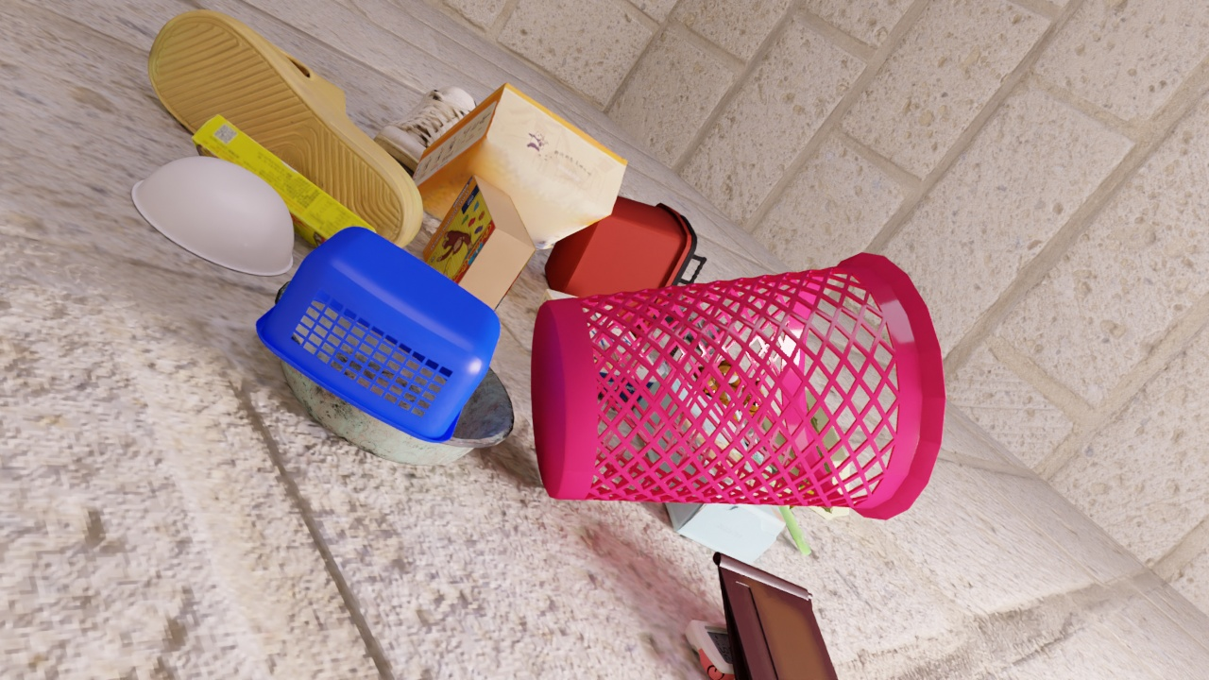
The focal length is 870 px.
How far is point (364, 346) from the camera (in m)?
0.435
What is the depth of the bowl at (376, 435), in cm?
52.2
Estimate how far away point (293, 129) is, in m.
0.677
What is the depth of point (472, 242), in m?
0.734
